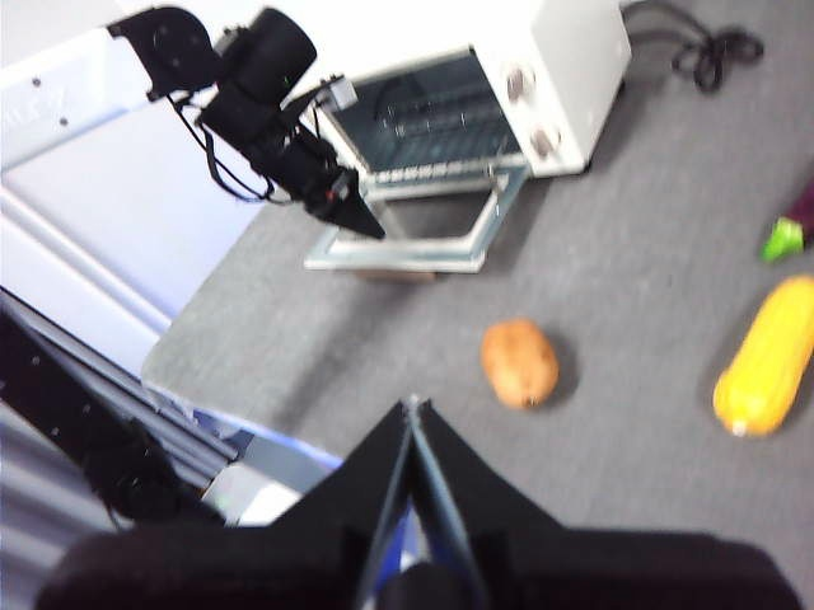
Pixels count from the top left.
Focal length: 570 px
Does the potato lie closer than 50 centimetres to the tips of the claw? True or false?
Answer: True
